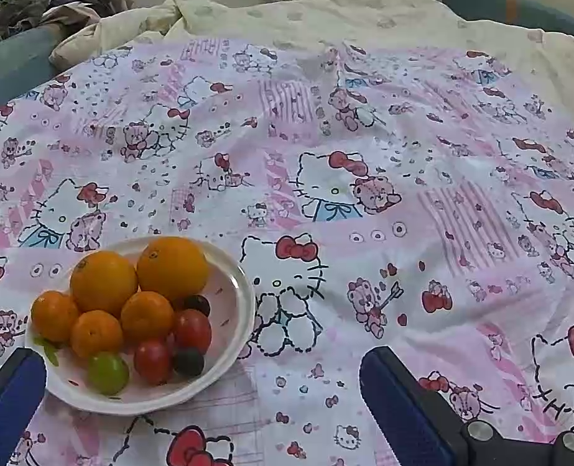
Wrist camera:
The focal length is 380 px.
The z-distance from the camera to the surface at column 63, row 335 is 26.1 cm.
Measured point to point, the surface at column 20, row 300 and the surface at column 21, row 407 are 29.0 cm apart.
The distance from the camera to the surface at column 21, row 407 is 7.5 cm.
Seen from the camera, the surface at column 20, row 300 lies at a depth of 29.9 cm.
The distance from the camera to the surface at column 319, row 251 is 35.1 cm.
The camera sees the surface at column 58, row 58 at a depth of 72.3 cm.
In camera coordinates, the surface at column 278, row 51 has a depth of 81.5 cm.
